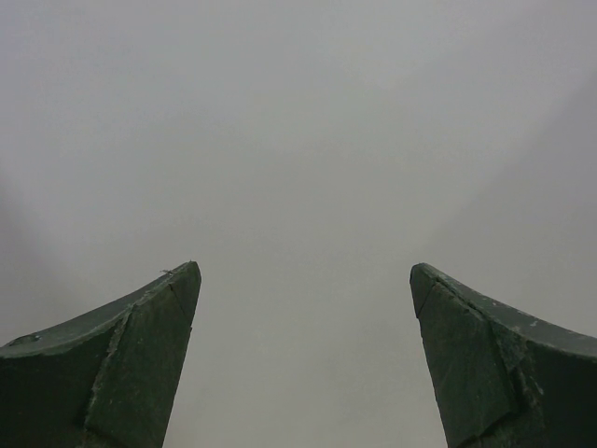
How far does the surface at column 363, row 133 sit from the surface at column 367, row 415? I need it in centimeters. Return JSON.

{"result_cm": 40.7}

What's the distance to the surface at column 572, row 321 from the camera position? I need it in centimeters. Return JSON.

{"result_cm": 56.7}

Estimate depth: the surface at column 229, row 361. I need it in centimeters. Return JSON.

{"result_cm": 48.9}

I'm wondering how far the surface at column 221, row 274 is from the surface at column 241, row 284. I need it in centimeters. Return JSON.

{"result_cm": 2.8}

